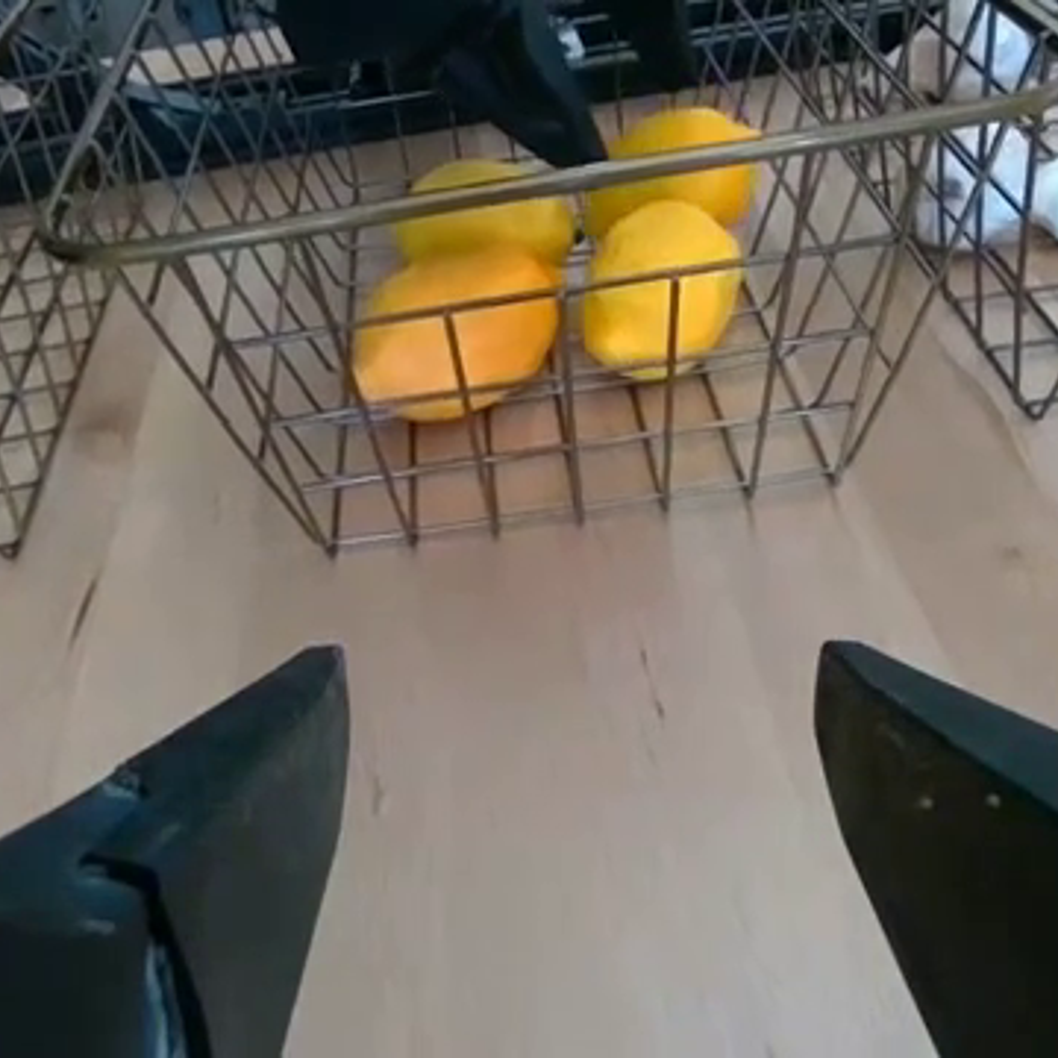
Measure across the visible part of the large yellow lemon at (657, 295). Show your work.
True size ≈ 5.8 cm
Edges: (621, 369), (701, 209)
Apparent size = sqrt((701 - 621)^2 + (369 - 209)^2) = 179 px
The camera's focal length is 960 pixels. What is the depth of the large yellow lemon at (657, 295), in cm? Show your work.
Depth = focal length * true size / apparent size = 960 * 5.8 / 179 = 31.1 cm
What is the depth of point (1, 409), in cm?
37.2
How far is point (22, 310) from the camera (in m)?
0.426
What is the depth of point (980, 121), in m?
0.179
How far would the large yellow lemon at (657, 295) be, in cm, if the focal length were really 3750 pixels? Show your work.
Depth = focal length * true size / apparent size = 3750 * 5.8 / 179 = 121.5 cm
